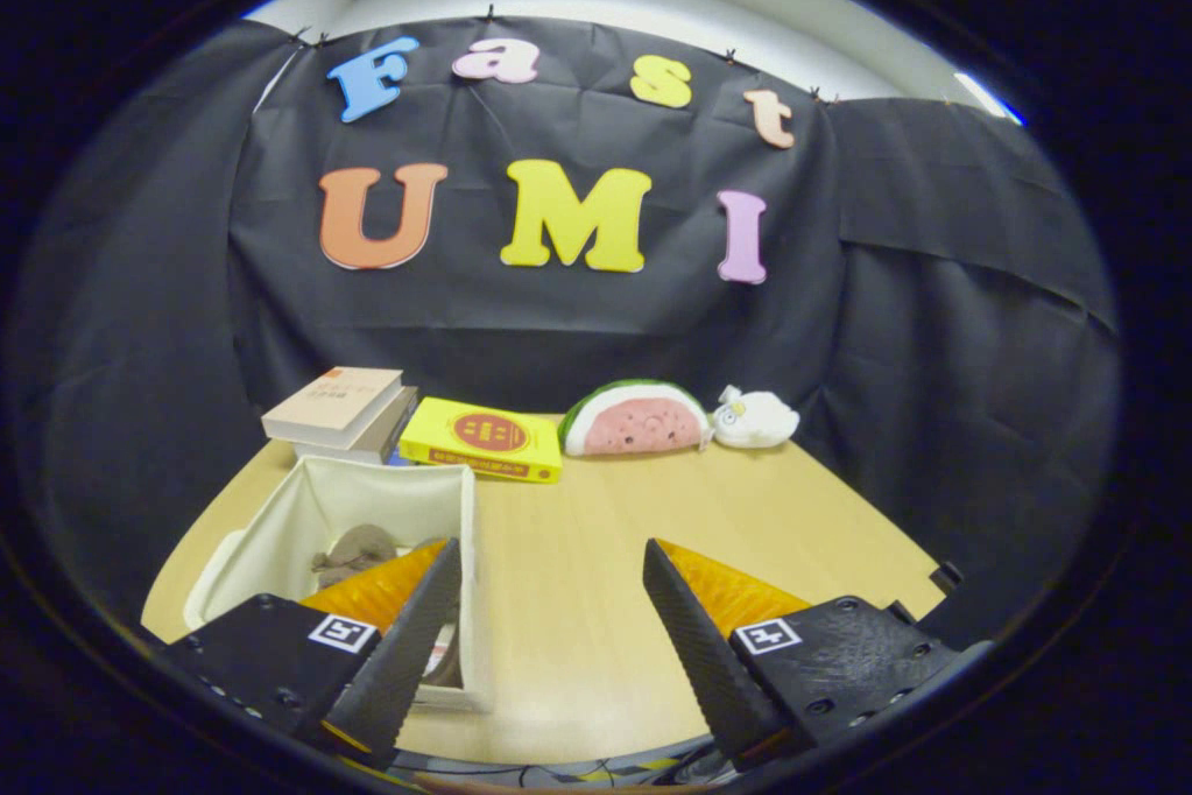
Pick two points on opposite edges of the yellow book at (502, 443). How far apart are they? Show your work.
True span ≈ 26.1 cm
Edge pixels: (406, 426), (561, 454)
Span in pixels = √((561 − 406)² + (454 − 426)²) = 158 px
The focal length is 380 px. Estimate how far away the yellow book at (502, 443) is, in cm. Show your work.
Distance from the camera = focal length × true span / span in pixels = 380 × 26.1 / 158 = 62.8 cm
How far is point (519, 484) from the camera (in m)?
0.574
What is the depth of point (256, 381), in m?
0.770
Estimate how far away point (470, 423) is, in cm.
63.1
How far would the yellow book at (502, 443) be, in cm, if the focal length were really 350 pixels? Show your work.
Distance from the camera = focal length × true span / span in pixels = 350 × 26.1 / 158 = 57.8 cm
